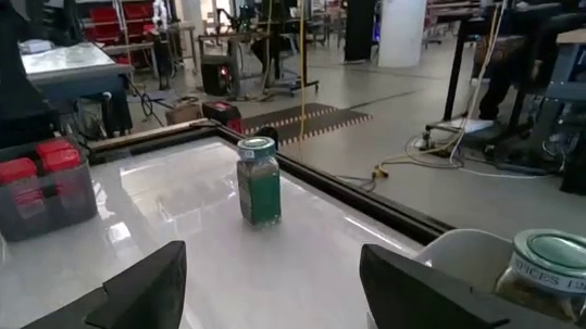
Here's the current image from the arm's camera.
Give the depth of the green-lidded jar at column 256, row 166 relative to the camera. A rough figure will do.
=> 43cm.
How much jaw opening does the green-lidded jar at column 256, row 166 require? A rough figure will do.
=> 5cm.
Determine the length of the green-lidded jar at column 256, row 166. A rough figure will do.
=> 11cm.
